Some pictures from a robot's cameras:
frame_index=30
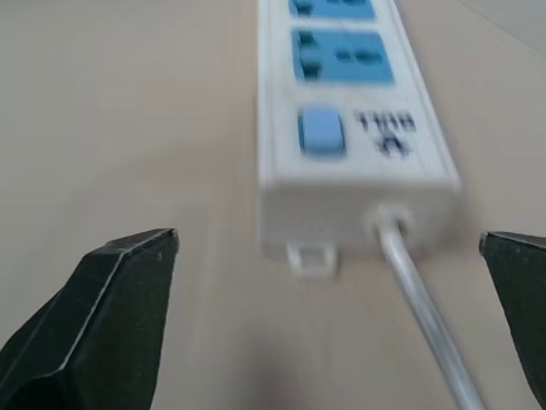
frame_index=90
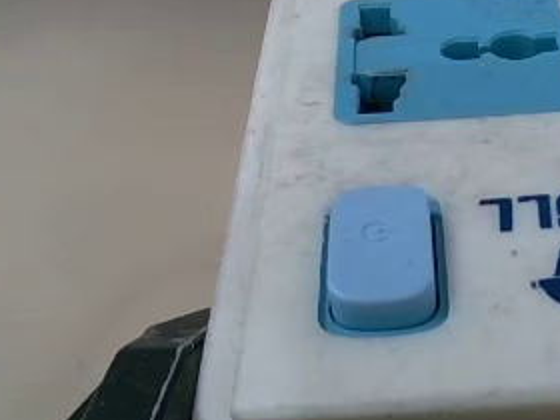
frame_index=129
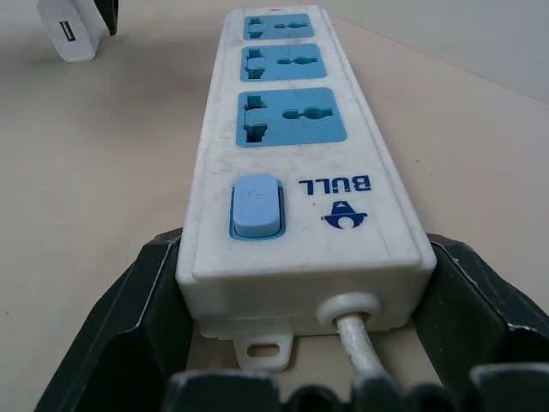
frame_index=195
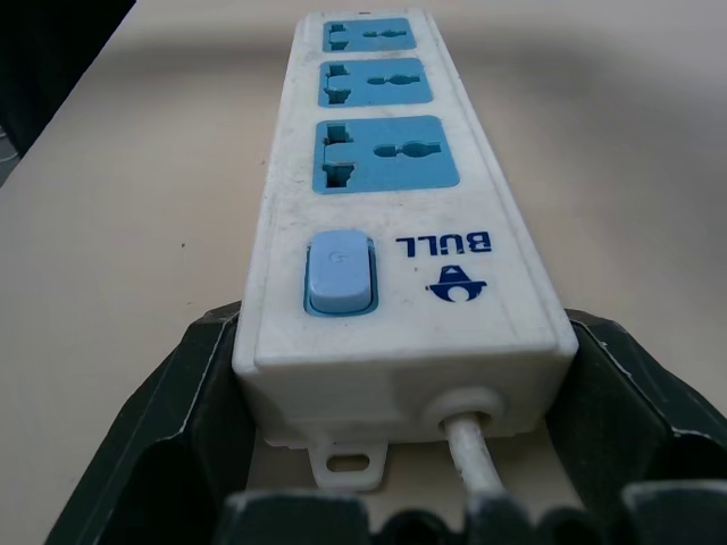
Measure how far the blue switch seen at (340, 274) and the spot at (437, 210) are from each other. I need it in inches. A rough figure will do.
1 in
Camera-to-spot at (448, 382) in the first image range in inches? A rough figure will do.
5 in
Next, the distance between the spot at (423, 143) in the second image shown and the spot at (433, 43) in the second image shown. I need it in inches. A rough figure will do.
1 in
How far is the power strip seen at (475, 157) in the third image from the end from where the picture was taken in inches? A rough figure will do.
3 in
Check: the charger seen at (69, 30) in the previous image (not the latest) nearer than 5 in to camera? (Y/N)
N
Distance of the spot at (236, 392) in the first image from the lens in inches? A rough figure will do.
5 in
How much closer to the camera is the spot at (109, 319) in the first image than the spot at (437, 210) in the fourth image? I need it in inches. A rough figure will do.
1 in
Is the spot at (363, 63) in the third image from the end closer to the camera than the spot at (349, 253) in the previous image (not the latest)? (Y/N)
N
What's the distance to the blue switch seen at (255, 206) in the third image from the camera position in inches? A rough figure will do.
3 in
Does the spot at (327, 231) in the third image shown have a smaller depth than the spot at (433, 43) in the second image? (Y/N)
Y
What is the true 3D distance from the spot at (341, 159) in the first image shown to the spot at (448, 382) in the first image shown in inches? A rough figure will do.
3 in
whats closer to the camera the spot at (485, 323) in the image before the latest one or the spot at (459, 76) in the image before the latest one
the spot at (485, 323) in the image before the latest one
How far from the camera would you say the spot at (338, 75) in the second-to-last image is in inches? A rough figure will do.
5 in
